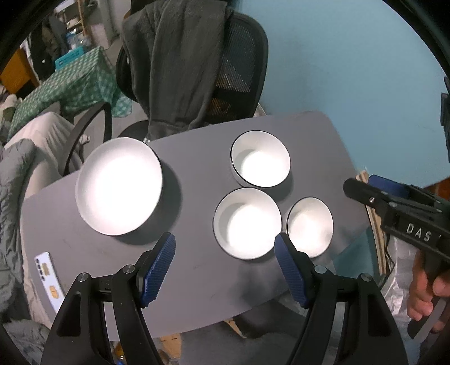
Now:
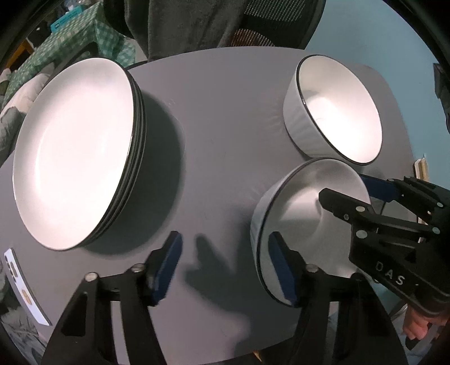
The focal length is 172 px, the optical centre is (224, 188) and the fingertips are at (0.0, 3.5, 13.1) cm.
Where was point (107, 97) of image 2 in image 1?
[140, 161]
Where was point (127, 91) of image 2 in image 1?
[153, 162]
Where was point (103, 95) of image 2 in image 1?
[137, 160]
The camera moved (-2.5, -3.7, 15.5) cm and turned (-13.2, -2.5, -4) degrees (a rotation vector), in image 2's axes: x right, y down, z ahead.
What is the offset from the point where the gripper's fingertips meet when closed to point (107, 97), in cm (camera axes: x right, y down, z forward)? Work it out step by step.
Same point in image 1: (140, 161)
Lens distortion: too large to triangulate
Estimated depth: about 12.1 cm
Right of the camera: about -11.4 cm
Down from the camera: about -8.9 cm
From the fingertips = (right, down, depth) - fingertips = (-11.4, -8.9, 12.1) - (0.0, 3.5, 13.1) = (-11.4, -12.4, -1.0) cm
Would closing now pinch that exact spot? no
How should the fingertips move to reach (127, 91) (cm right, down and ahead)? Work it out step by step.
Same point in image 1: (153, 162)
Lens distortion: too large to triangulate
Estimated depth: about 11.4 cm
Right of the camera: about -8.3 cm
Down from the camera: about -8.3 cm
From the fingertips = (right, down, depth) - fingertips = (-8.3, -8.3, 11.4) - (0.0, 3.5, 13.1) = (-8.3, -11.8, -1.7) cm
Would closing now pinch that exact spot? no
